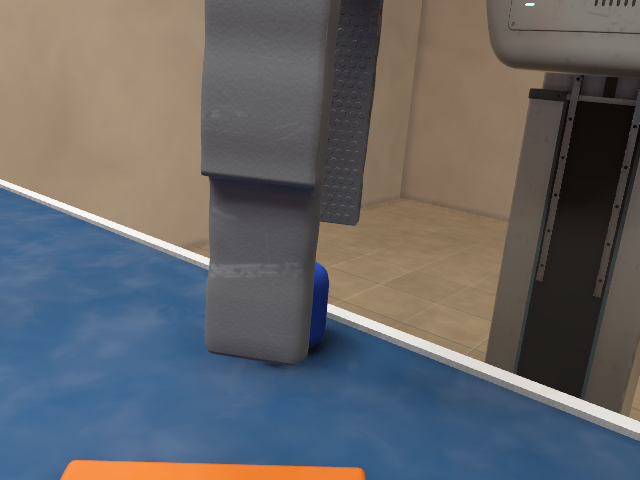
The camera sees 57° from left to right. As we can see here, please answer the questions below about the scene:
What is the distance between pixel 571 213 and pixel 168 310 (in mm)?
746

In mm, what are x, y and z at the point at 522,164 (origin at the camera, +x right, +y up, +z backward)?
(334, 125, -981)

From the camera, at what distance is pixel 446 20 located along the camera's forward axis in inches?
163.22

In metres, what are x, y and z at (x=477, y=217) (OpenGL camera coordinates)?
(1.106, 0.158, -4.174)

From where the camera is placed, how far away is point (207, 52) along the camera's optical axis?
4.66 inches

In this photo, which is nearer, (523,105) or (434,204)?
(523,105)

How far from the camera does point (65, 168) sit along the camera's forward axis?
2.418 m

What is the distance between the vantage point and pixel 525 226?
997 millimetres

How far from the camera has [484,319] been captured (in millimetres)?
2427

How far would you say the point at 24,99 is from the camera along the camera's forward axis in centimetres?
222.8

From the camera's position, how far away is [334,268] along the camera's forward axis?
289.6 centimetres

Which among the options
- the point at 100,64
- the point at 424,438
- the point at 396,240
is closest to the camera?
the point at 424,438

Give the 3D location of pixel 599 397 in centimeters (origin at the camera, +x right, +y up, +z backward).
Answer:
(45.6, -25.7, -97.0)

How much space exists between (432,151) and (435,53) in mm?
693

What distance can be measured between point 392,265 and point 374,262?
0.306 feet

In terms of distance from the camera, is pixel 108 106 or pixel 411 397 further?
pixel 108 106

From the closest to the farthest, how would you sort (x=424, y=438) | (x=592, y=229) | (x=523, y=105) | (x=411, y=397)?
1. (x=424, y=438)
2. (x=411, y=397)
3. (x=592, y=229)
4. (x=523, y=105)

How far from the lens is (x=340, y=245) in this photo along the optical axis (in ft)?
10.744

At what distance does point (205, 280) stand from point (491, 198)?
3.939 meters

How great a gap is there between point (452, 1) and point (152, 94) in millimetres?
2413

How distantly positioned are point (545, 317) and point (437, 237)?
2.608 metres

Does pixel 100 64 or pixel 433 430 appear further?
pixel 100 64

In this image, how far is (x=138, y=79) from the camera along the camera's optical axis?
2.581m
